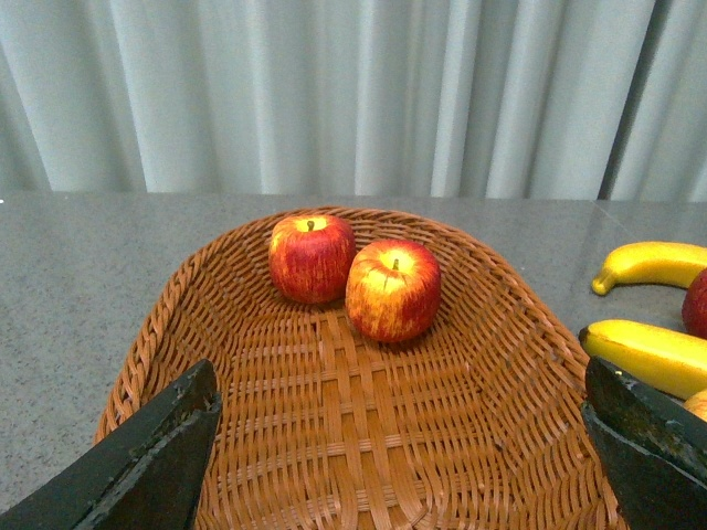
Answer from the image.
Does the extended centerline of the gripper come within 4 centimeters of the apple at column 393, row 287?
A: Yes B: No
B
In the wrist view, how should the gripper be shifted to sit in line with the wicker basket at column 450, row 427?
A: left: 4.8 centimeters, down: 14.0 centimeters B: right: 4.8 centimeters, down: 14.0 centimeters C: left: 4.8 centimeters, up: 14.0 centimeters D: right: 4.8 centimeters, up: 14.0 centimeters
B
how far r the fingers from the banana at column 644, row 262
A: 59.3 centimeters B: 41.0 centimeters
B
tcp to the apple at column 393, row 287 along the approach axis, how far
A: 16.6 centimeters B: 35.0 centimeters C: 24.1 centimeters D: 50.9 centimeters
A
Range to the wicker basket at column 450, row 427?
A: 15.8 centimeters B: 26.0 centimeters C: 9.6 centimeters D: 42.8 centimeters
B
